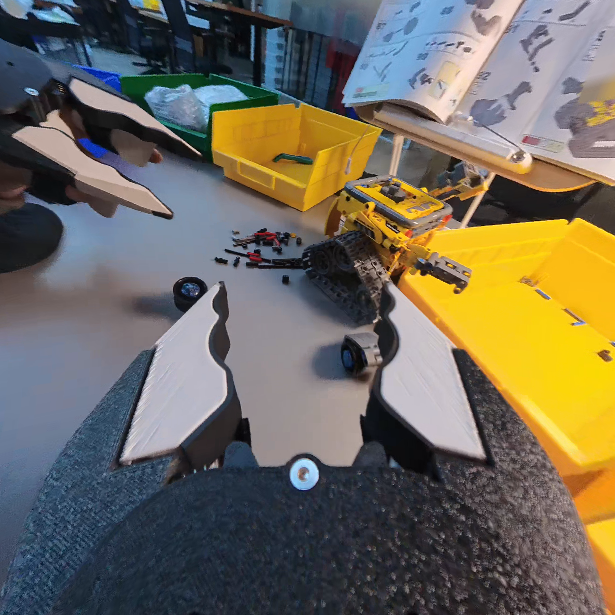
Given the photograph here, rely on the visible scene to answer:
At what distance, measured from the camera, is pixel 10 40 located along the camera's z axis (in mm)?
1618

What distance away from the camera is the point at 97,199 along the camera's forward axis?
0.221 meters

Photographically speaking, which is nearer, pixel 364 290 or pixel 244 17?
pixel 364 290

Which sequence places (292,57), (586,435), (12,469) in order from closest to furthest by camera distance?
(12,469) < (586,435) < (292,57)

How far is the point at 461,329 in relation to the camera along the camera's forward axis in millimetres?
244

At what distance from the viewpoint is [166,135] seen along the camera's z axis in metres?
0.238

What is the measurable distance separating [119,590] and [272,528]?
23 mm

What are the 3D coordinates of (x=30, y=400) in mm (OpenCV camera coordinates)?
(-207, 69, 192)

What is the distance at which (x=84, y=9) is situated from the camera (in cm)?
387.8

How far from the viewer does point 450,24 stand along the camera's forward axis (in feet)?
0.938

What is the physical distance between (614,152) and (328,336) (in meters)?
0.318

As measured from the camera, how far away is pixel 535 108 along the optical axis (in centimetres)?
26.9

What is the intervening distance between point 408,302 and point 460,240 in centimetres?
21.9

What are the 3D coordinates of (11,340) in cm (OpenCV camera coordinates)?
(-25.3, 2.8, 22.1)

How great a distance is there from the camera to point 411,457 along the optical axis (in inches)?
2.59

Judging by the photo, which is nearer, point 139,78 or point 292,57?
point 139,78

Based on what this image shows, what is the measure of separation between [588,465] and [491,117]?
343 millimetres
